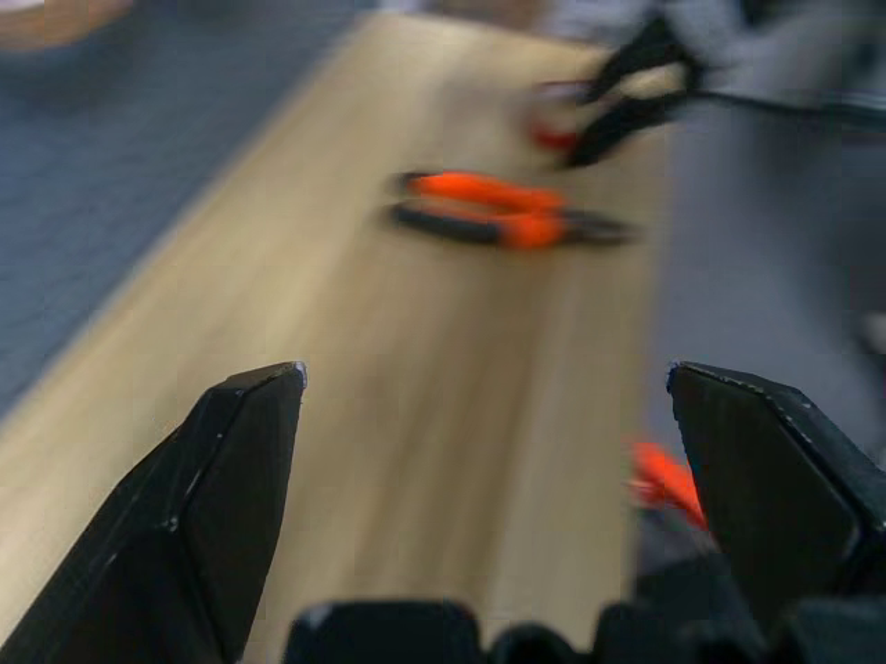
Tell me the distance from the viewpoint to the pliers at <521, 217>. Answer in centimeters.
31.8 cm
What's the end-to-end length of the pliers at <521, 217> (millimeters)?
137 mm
